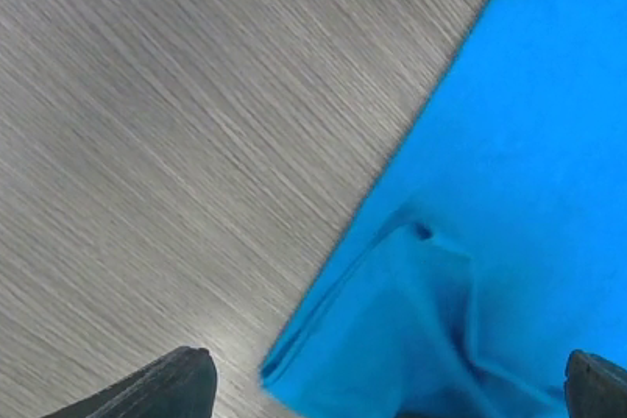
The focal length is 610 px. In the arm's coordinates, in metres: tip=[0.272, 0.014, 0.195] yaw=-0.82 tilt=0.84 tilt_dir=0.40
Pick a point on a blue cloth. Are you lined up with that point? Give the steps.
Blue cloth: pixel (582, 195)
Spot straight below the gripper: (263, 289)
Error right in the picture ≈ 0.194 m
Error up in the picture ≈ 0.053 m
Picture right, in the arm's axes = (cos(yaw), sin(yaw)) = (cos(-0.82), sin(-0.82)) = (0.682, -0.731)
Picture up, in the arm's axes = (-sin(yaw), cos(yaw)) = (0.731, 0.682)
Move = error right · picture right + error up · picture up = 0.194 · (0.682, -0.731) + 0.053 · (0.731, 0.682) = (0.171, -0.106) m
Goal = tip + move = (0.272, 0.014) + (0.171, -0.106) = (0.443, -0.092) m
Length of the move = √(0.171² + (-0.106)²) = 0.201 m
Lined up (within 0.02 m)? 0.201 ≥ 0.02, so no
